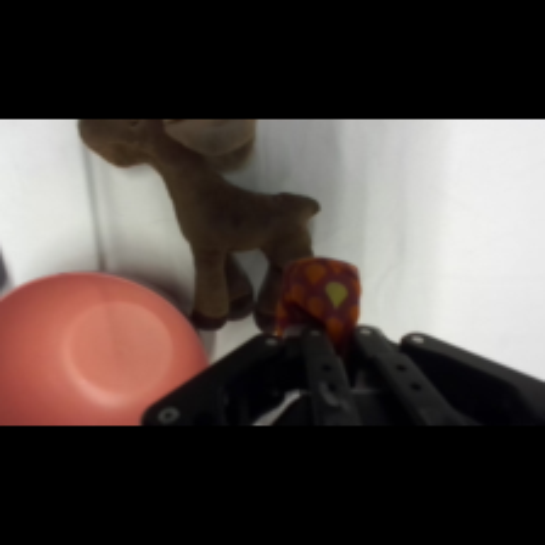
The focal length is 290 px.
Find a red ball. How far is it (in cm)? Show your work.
Position in the image: (319, 298)
Endpoints: (281, 289), (357, 312)
Span in the image = sqrt((357 - 281)**2 + (312 - 289)**2) = 79 px
Real span ~ 3.8 cm
Depth = focal length * real span / span in the image = 290 * 3.8 / 79 = 13.9 cm
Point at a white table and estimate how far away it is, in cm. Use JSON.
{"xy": [463, 232], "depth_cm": 29.1}
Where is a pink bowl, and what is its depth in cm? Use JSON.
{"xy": [91, 354], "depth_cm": 27.2}
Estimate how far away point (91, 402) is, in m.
0.278
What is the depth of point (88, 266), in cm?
26.0
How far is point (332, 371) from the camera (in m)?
0.089
